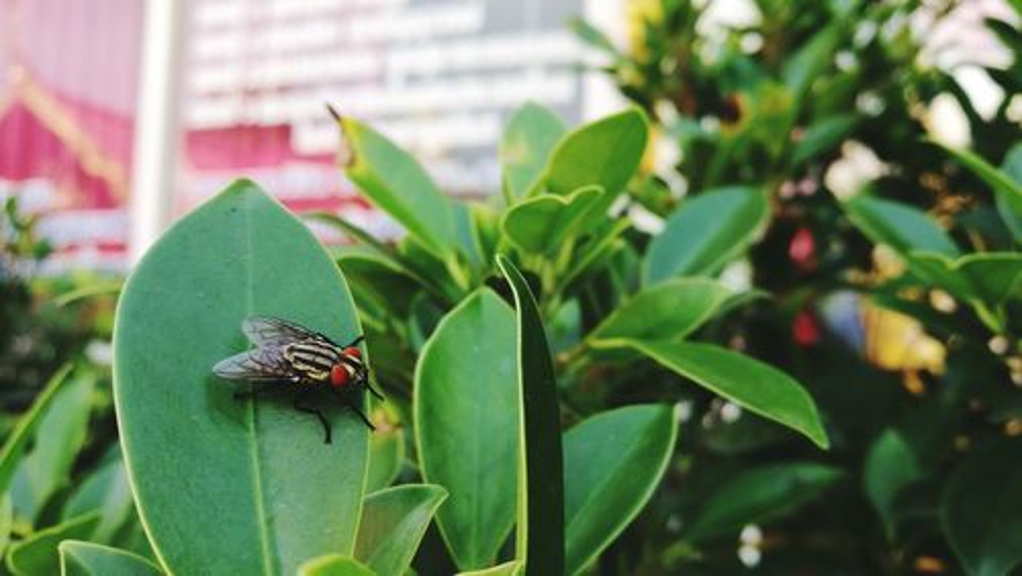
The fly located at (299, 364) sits 11.4 cm from the camera.
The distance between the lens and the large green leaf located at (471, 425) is 12.3 cm.
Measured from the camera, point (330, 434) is 11.1 cm away.
